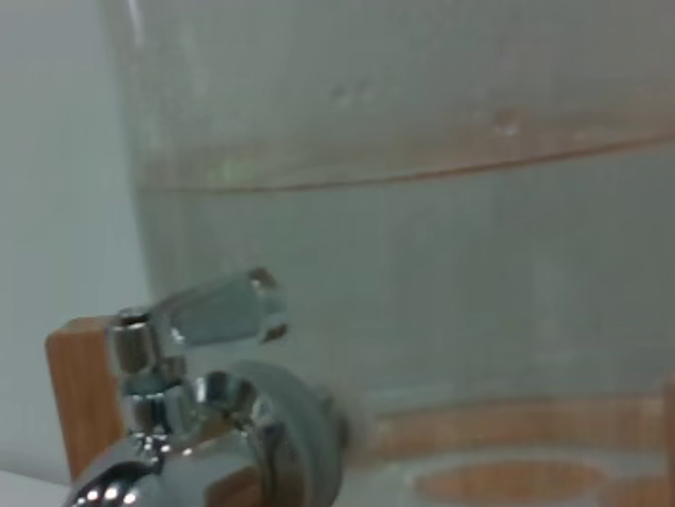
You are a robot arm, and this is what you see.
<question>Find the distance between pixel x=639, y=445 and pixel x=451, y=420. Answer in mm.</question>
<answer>33 millimetres</answer>
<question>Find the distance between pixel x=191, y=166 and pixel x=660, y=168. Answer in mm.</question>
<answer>86 millimetres</answer>
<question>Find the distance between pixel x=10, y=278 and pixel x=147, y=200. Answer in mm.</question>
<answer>343 millimetres</answer>
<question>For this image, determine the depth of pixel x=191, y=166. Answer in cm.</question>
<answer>22.1 centimetres</answer>
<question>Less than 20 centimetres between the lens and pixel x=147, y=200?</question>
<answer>no</answer>
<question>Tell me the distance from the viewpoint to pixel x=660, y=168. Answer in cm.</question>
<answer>20.4 centimetres</answer>
